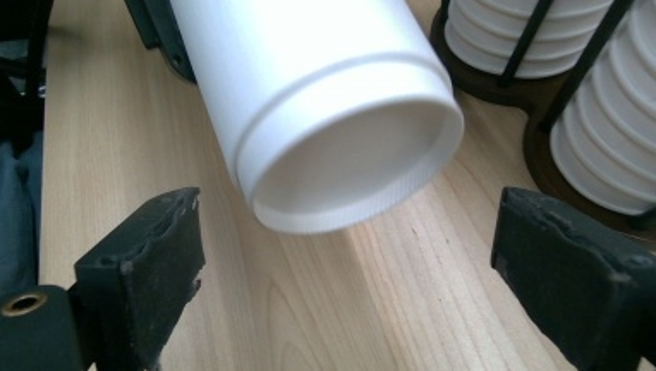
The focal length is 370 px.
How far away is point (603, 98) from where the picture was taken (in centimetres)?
16.3

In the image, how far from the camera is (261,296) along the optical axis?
19.2 cm

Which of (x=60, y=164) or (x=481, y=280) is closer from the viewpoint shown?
(x=481, y=280)

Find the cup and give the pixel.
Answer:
(358,162)

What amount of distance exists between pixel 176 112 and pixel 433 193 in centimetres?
18.0

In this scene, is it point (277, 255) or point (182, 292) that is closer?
point (182, 292)

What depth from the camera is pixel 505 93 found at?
0.23 m

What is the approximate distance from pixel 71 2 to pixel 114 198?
0.728 feet

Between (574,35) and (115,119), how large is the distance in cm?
28.7

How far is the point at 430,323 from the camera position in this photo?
18.0cm

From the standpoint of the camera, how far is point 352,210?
0.421 ft

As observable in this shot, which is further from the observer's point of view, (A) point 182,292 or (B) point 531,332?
(B) point 531,332

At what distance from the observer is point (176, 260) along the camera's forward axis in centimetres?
7.9

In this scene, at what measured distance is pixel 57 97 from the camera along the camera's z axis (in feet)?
0.90

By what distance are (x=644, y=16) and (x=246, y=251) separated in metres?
0.20

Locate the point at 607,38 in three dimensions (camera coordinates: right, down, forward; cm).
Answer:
(11.8, -6.2, 16.0)

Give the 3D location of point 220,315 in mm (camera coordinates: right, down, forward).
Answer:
(-55, 66, 189)

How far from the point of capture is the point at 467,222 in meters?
0.20
